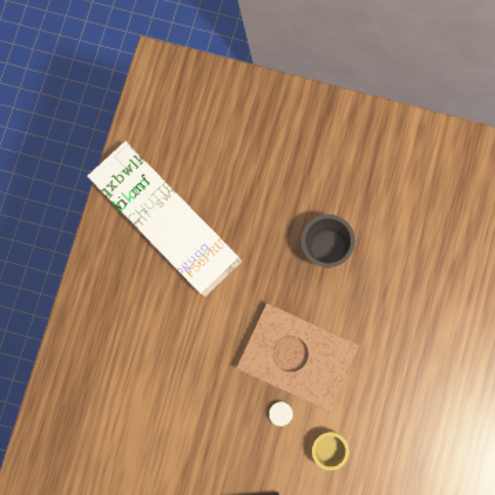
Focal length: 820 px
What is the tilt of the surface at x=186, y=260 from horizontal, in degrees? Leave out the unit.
0
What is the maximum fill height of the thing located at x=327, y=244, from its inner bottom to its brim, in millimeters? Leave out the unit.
41
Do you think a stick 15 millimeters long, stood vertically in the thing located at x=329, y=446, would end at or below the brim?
Yes.
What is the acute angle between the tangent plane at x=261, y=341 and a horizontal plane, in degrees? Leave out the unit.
0
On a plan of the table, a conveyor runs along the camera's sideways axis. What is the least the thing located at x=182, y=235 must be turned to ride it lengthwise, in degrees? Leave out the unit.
46
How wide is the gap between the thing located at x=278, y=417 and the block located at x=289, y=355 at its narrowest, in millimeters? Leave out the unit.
10
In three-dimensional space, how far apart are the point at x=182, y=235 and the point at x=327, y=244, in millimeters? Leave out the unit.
140
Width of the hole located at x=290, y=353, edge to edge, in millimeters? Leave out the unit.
34
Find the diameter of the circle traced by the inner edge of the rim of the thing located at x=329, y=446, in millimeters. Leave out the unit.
28
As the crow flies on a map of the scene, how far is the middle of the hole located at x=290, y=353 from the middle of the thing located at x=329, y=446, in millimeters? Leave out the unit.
96
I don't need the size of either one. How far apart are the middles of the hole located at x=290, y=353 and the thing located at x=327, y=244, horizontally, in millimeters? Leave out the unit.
109
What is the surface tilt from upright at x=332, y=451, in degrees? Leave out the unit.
89
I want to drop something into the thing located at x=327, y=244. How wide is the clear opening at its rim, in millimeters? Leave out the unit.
42
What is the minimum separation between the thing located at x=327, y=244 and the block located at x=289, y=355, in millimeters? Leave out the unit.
52
